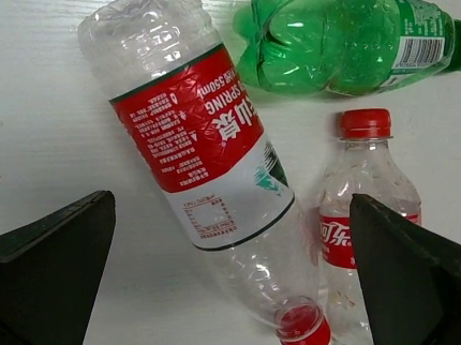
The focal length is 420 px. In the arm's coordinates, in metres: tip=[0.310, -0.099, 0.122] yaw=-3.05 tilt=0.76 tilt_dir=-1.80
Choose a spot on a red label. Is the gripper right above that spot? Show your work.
Red label: at (192, 121)
Spot straight below the gripper: (203, 173)
Offset right in the image: about -0.005 m
Offset up in the image: about 0.025 m
Image right, in the arm's axes = (cos(yaw), sin(yaw)) = (cos(-3.05), sin(-3.05)) = (-0.996, -0.091)
Image up, in the arm's axes = (-sin(yaw), cos(yaw)) = (0.091, -0.996)
Move = offset right * image right + offset up * image up = -0.005 * (-0.996, -0.091) + 0.025 * (0.091, -0.996) = (0.007, -0.024) m
Target = tip + move = (0.310, -0.099) + (0.007, -0.024) = (0.317, -0.123) m
Length of the move = sqrt(0.007^2 + (-0.024)^2) = 0.025 m
Lined up (within 0.02 m)? 0.025 >= 0.02, so no
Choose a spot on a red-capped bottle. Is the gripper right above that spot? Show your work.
Red-capped bottle: at (366, 169)
Spot straight below the gripper: (203, 173)
Offset right in the image: about 0.103 m
Offset up in the image: about -0.009 m
Image right, in the arm's axes = (cos(yaw), sin(yaw)) = (cos(-3.05), sin(-3.05)) = (-0.996, -0.091)
Image up, in the arm's axes = (-sin(yaw), cos(yaw)) = (0.091, -0.996)
Move = offset right * image right + offset up * image up = 0.103 * (-0.996, -0.091) + (-0.009) * (0.091, -0.996) = (-0.103, 0.000) m
Target = tip + move = (0.310, -0.099) + (-0.103, 0.000) = (0.207, -0.099) m
Length of the move = sqrt((-0.103)^2 + 0.000^2) = 0.103 m
Lined up (within 0.02 m)? 0.103 >= 0.02, so no
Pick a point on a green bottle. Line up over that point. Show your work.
Green bottle: at (361, 39)
Spot straight below the gripper: (203, 173)
Offset right in the image: about 0.078 m
Offset up in the image: about 0.062 m
Image right, in the arm's axes = (cos(yaw), sin(yaw)) = (cos(-3.05), sin(-3.05)) = (-0.996, -0.091)
Image up, in the arm's axes = (-sin(yaw), cos(yaw)) = (0.091, -0.996)
Move = offset right * image right + offset up * image up = 0.078 * (-0.996, -0.091) + 0.062 * (0.091, -0.996) = (-0.072, -0.069) m
Target = tip + move = (0.310, -0.099) + (-0.072, -0.069) = (0.238, -0.168) m
Length of the move = sqrt((-0.072)^2 + (-0.069)^2) = 0.100 m
Lined up before moving (within 0.02 m)? 0.100 >= 0.02, so no
